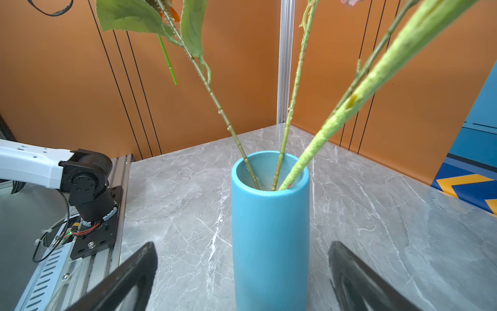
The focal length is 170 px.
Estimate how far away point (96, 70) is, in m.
0.556
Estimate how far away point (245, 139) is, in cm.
74.8
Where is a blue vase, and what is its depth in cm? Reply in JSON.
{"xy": [270, 215], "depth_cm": 13.8}
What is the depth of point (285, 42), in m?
0.792
